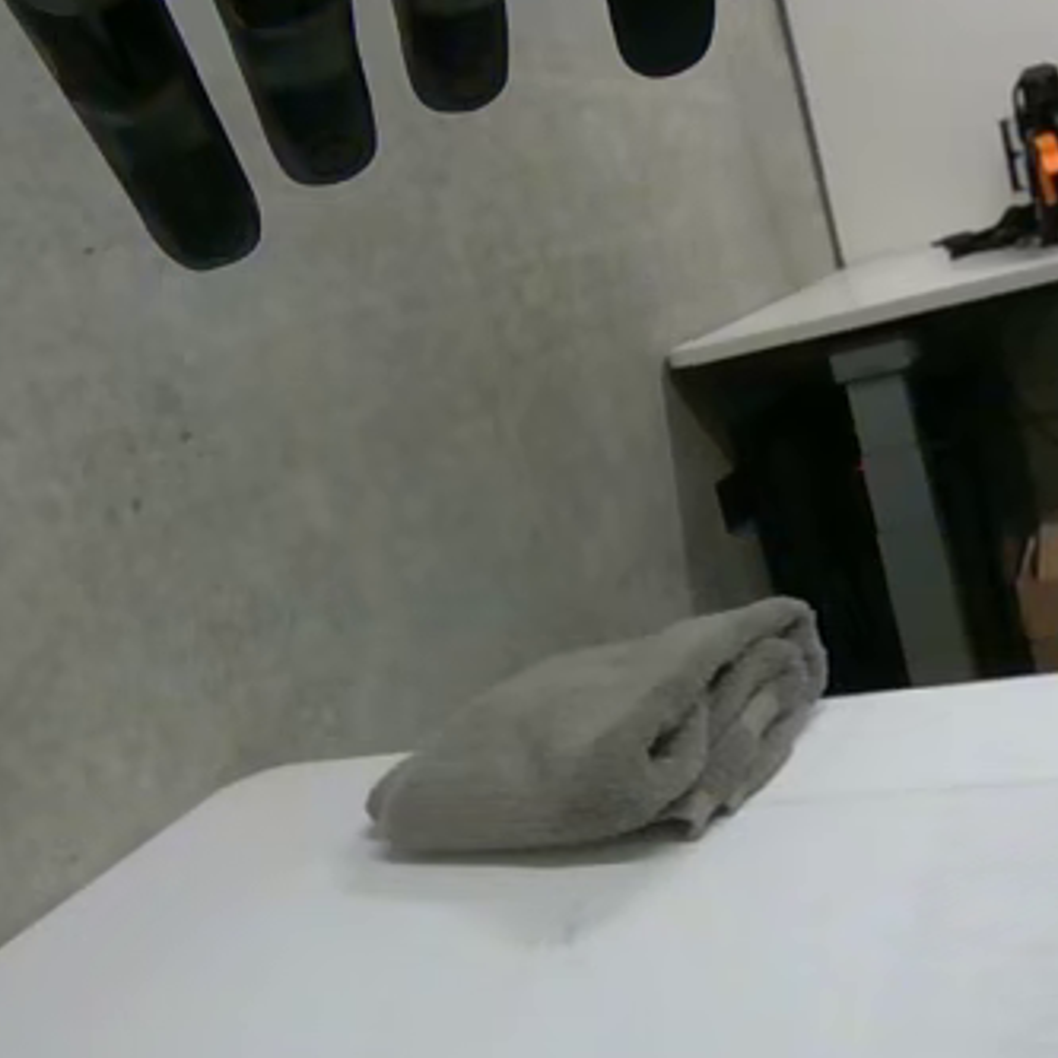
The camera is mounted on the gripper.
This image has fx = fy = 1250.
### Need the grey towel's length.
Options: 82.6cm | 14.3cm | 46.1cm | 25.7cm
25.7cm

